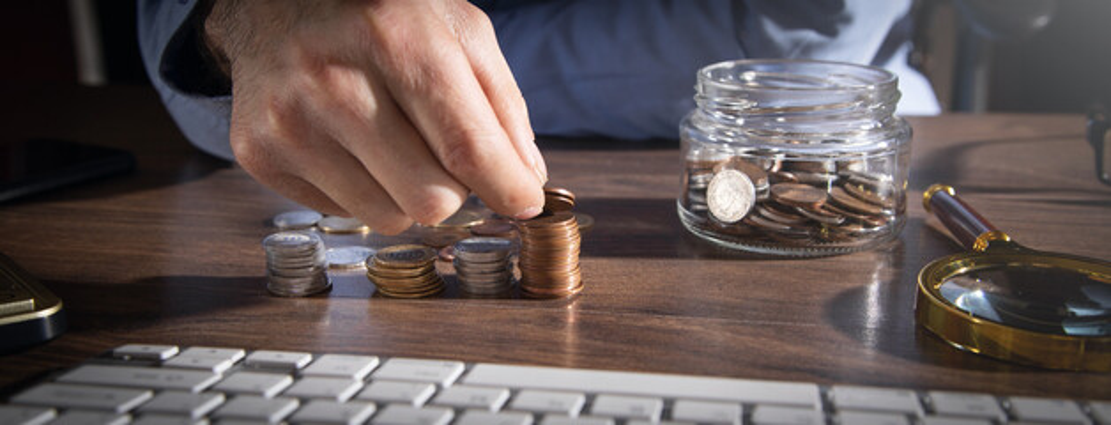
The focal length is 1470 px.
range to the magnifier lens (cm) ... 44.5
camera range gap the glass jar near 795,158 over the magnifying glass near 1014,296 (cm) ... 8.9
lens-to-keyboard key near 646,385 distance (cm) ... 40.1
